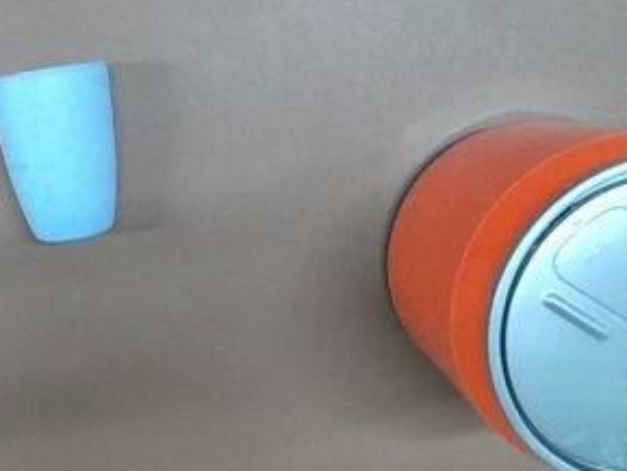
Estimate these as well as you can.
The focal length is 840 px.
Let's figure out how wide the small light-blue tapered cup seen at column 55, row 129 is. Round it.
7 centimeters.
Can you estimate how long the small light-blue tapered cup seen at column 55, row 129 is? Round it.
11 centimeters.
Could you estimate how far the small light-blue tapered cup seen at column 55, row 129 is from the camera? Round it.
49 centimeters.
